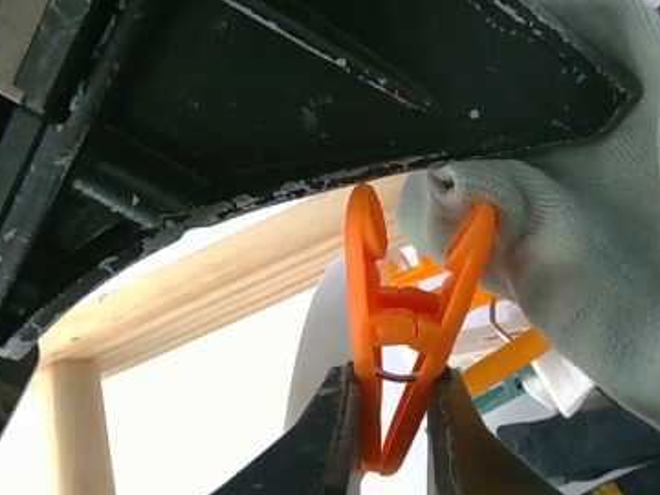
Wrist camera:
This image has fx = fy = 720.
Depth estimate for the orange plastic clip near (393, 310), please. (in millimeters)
132 mm.

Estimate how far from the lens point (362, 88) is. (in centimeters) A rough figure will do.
12 cm.

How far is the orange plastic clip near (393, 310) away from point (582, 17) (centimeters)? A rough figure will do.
6 cm.

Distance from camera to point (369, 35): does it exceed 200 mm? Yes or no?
No.

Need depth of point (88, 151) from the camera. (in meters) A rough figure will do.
0.11 m.

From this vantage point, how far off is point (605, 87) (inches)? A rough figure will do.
5 in.

